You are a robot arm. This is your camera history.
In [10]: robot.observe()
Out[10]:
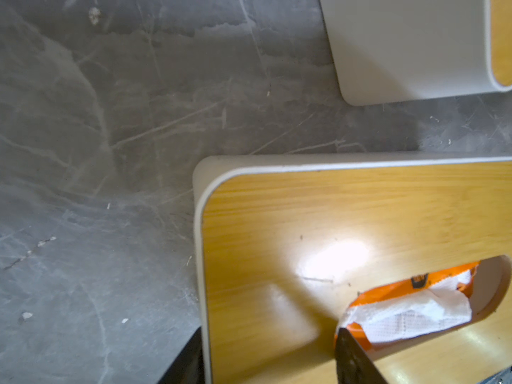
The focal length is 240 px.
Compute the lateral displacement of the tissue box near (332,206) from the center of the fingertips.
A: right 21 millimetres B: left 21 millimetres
A: right 21 millimetres

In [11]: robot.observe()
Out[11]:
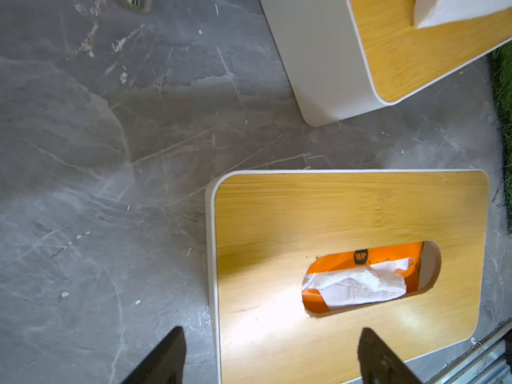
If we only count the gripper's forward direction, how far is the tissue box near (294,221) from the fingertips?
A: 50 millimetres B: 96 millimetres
A: 50 millimetres

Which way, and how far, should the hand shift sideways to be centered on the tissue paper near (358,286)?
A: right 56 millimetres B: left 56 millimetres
A: right 56 millimetres

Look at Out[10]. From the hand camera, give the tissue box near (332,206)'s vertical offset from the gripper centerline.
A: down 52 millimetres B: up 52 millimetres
B: up 52 millimetres

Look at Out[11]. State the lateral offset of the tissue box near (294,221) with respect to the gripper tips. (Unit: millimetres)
Right 14 millimetres

